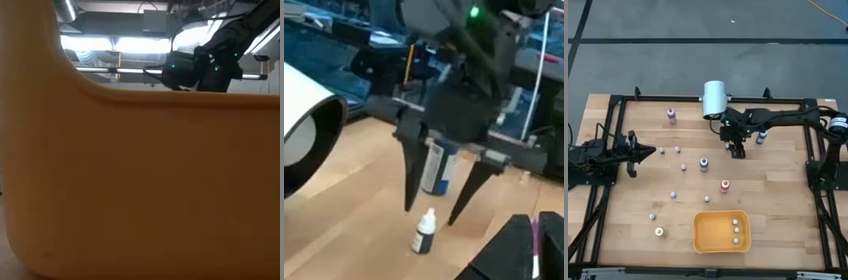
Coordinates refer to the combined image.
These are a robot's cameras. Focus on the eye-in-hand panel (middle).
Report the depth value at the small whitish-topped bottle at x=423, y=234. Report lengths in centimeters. 43.1 cm.
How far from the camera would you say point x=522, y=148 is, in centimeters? 40.2 cm.
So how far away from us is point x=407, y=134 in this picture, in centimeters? 41.6 cm.
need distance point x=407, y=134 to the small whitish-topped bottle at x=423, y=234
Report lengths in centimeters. 10.3 cm.
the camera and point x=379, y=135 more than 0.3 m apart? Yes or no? Yes.
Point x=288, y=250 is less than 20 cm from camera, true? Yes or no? No.
